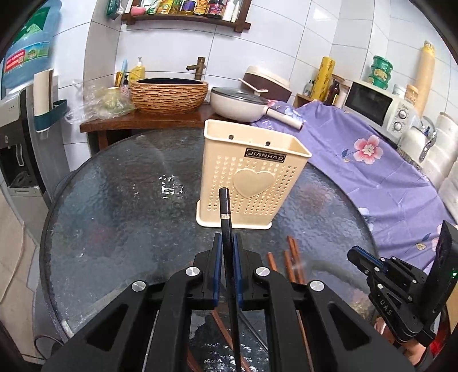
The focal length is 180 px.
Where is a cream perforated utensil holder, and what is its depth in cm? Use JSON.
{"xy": [260, 164], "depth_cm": 21.5}
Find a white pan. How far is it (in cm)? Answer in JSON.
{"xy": [237, 105], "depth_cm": 68.3}
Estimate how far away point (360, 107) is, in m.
0.712
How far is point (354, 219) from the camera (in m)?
0.394
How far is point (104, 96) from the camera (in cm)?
55.1
